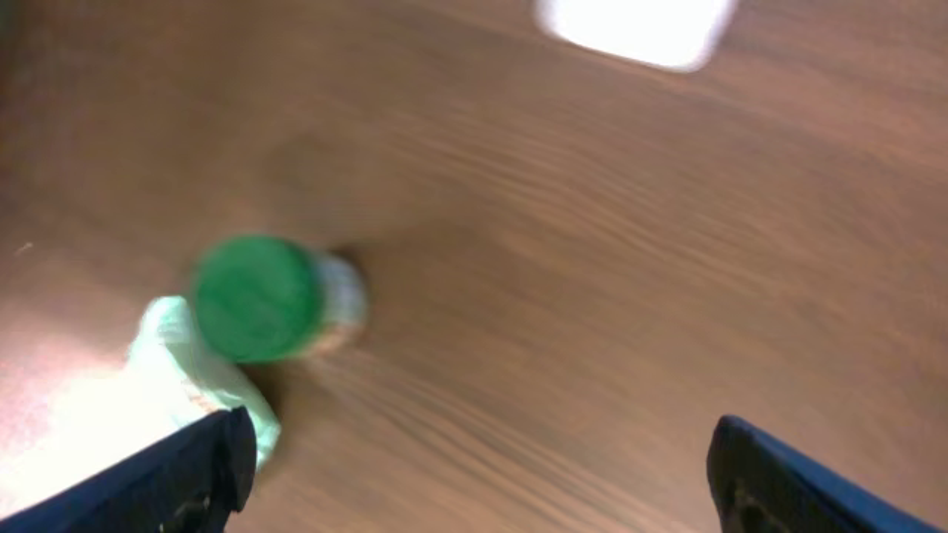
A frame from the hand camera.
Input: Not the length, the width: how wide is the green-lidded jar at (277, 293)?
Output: Looks like 0.061 m.
